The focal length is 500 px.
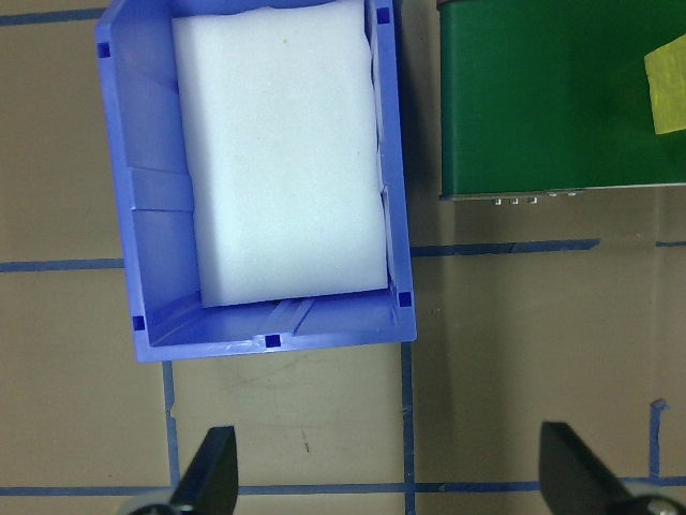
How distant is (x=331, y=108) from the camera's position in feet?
1.436

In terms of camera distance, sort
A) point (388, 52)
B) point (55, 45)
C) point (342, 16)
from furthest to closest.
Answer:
1. point (55, 45)
2. point (342, 16)
3. point (388, 52)

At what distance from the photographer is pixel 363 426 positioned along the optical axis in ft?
1.642

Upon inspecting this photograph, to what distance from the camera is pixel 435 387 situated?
0.492 meters

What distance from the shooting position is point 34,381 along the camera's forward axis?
51.9 centimetres

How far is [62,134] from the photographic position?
1.605 feet

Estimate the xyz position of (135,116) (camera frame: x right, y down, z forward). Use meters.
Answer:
(-0.156, -0.105, 0.367)

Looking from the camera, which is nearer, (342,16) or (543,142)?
(543,142)

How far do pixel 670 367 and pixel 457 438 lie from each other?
0.215m

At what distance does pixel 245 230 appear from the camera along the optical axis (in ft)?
1.477

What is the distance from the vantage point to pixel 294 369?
1.637ft

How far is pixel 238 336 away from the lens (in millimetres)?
365

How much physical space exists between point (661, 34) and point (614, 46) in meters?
0.036

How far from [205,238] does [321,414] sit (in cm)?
21.0

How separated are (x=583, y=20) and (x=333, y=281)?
0.291 m

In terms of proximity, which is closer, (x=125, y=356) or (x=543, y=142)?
(x=543, y=142)

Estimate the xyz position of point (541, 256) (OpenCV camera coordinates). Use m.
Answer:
(0.185, -0.001, 0.472)

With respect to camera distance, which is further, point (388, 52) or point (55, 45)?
point (55, 45)

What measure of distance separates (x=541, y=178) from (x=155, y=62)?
32.7 cm

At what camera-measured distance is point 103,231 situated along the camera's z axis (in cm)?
49.7

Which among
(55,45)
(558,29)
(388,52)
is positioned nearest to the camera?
(388,52)

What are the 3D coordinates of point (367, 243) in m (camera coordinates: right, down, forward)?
(0.018, -0.013, 0.448)

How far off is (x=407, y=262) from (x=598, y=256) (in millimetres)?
231
